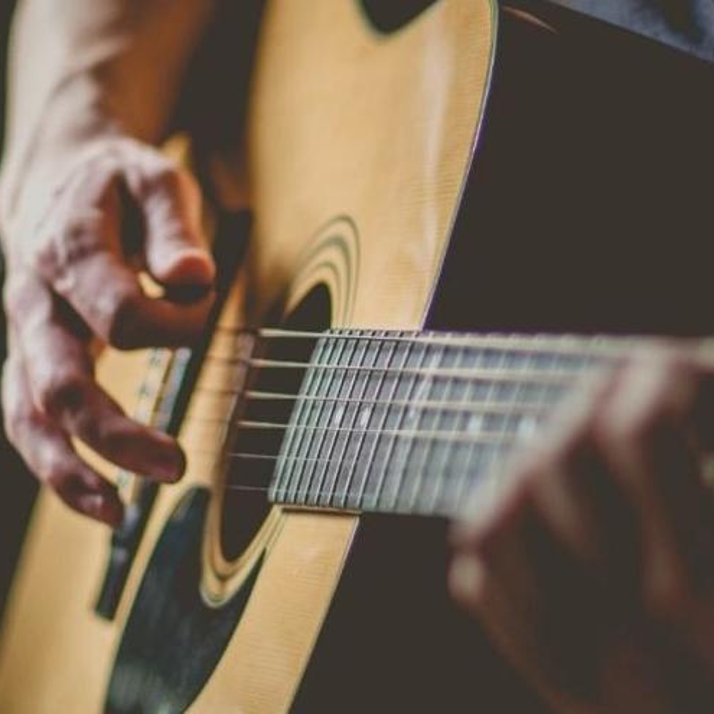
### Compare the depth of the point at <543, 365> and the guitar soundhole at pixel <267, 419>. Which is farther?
the guitar soundhole at pixel <267, 419>

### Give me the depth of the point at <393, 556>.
56.2 cm

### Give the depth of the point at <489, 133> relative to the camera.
56.9 cm

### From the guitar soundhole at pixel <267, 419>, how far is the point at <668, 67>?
18.6 cm

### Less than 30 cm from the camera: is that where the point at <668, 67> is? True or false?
false

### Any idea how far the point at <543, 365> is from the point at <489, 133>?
13.0 cm

